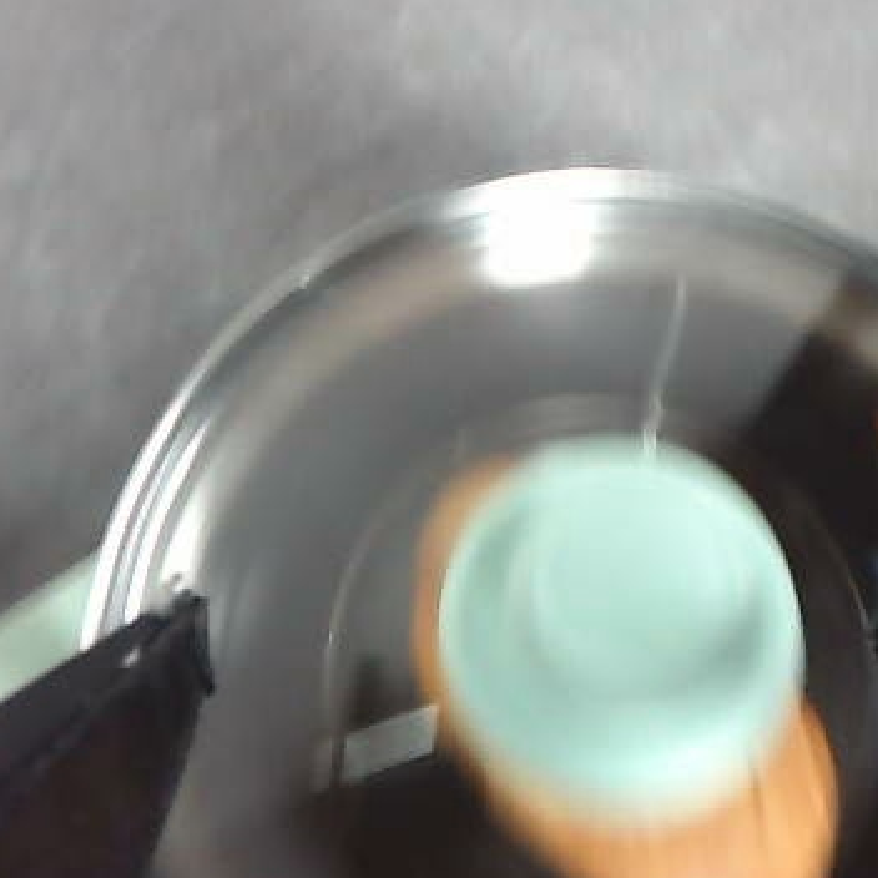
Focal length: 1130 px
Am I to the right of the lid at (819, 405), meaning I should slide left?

No

